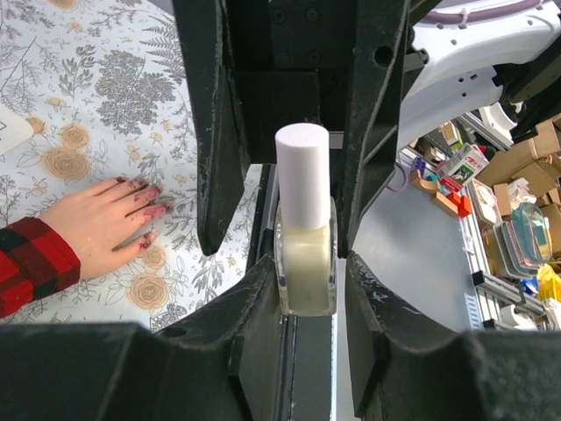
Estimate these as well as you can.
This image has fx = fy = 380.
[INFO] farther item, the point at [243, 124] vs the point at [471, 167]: point at [471, 167]
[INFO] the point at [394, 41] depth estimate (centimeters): 14.4
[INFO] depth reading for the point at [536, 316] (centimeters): 85.1
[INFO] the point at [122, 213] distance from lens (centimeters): 41.8
